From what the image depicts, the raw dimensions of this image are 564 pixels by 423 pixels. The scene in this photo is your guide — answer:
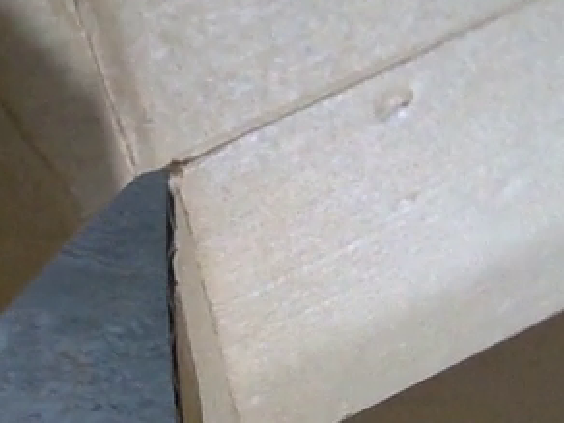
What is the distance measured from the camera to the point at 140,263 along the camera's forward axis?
23.5cm

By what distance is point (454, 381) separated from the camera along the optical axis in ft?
0.609

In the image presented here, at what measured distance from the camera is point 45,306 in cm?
22.9

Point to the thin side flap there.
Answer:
[186, 306]

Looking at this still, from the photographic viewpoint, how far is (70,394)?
232mm

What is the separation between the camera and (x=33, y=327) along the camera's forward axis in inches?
8.99

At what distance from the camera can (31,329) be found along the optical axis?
0.749ft
